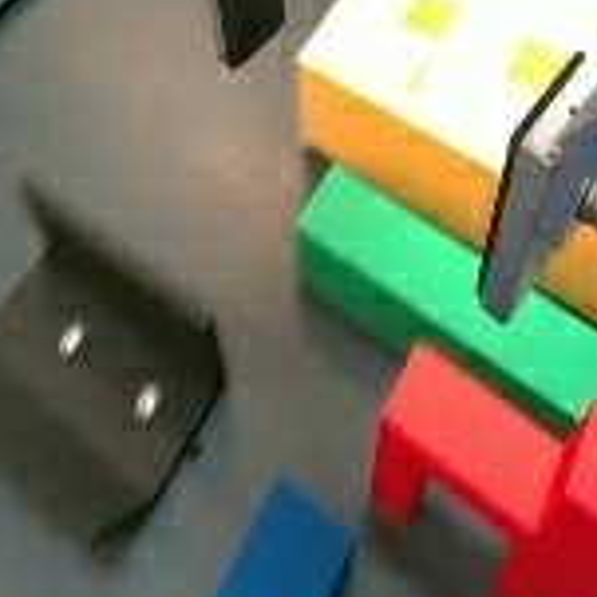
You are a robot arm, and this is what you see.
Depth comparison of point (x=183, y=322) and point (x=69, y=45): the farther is point (x=69, y=45).
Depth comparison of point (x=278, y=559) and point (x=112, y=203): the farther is point (x=112, y=203).
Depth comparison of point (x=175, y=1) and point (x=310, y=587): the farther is point (x=175, y=1).
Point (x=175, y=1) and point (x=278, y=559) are 31.6cm apart.
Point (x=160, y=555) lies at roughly 28.2cm from the camera.
